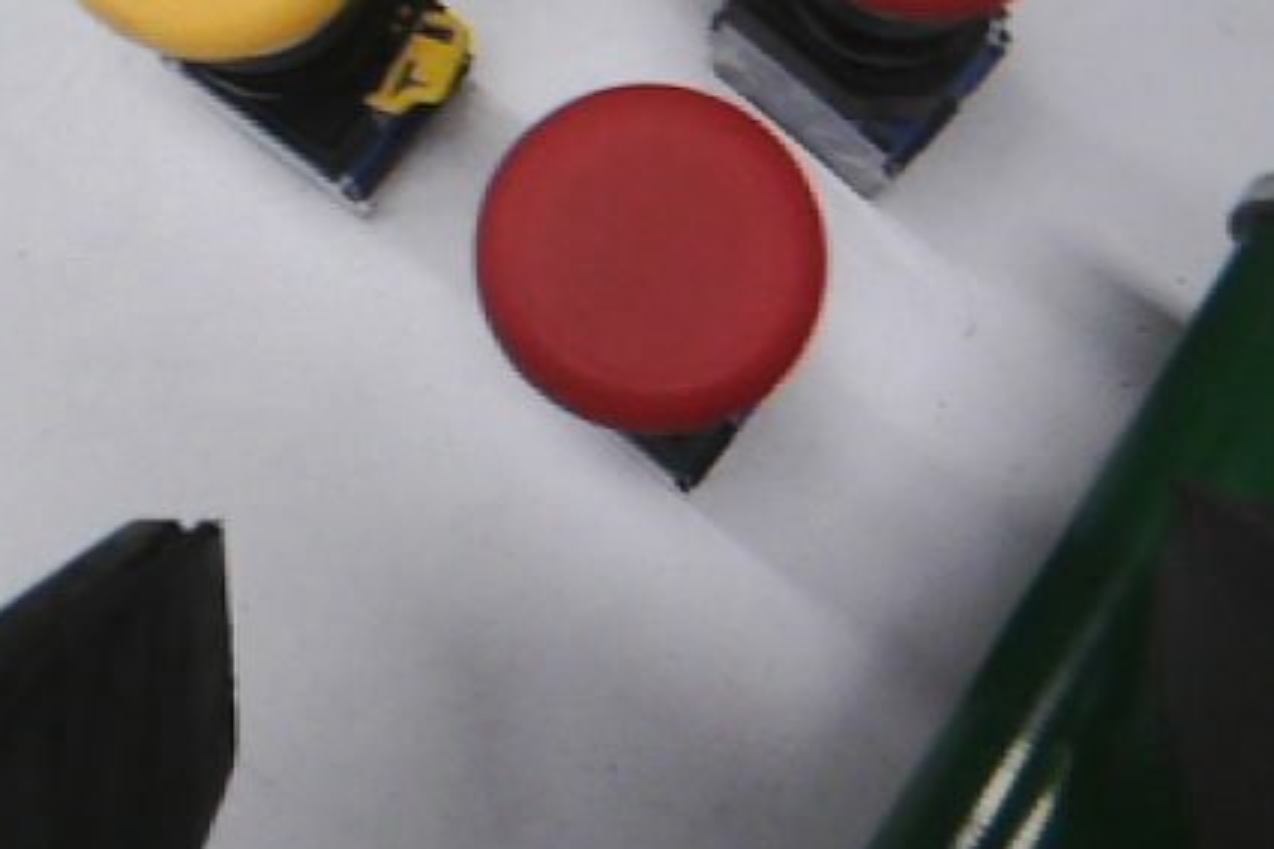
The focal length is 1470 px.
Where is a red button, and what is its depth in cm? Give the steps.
Position in the image: (651, 262)
Opposite edges: (478, 258), (825, 258)
Apparent size = 825 - 478 = 347 px
Actual size ≈ 3.8 cm
Depth = focal length × actual size / apparent size = 1470 × 3.8 / 347 = 16.1 cm
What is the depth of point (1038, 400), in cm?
23.3
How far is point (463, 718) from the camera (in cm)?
21.9
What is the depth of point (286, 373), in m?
0.230
